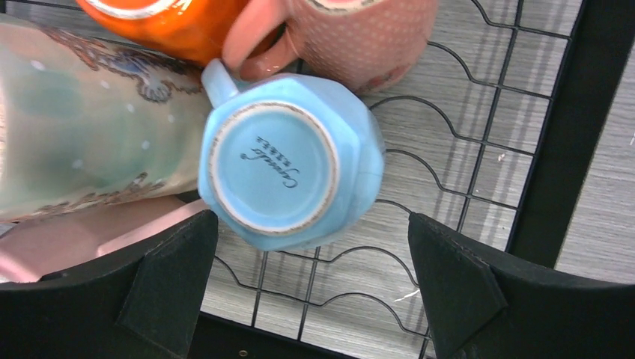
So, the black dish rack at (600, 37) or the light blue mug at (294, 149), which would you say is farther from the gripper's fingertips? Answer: the black dish rack
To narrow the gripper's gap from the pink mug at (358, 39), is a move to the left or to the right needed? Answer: right
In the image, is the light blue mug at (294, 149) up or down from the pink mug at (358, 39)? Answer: down
